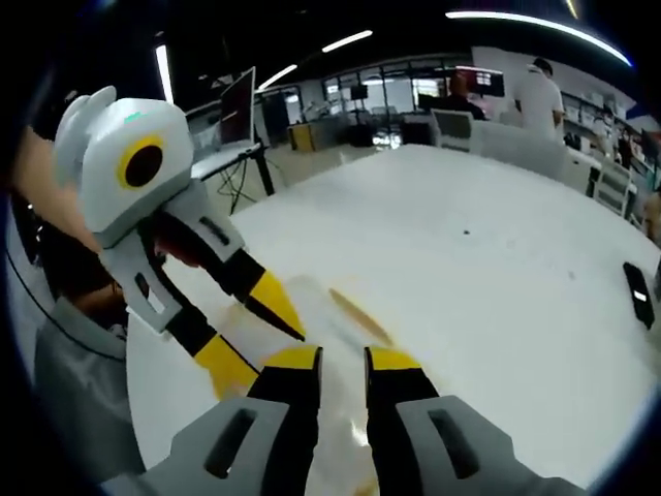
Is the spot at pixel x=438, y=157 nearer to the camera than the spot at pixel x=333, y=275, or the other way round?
The spot at pixel x=333, y=275

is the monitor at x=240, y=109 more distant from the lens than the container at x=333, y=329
Yes

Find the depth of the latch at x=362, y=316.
23 cm

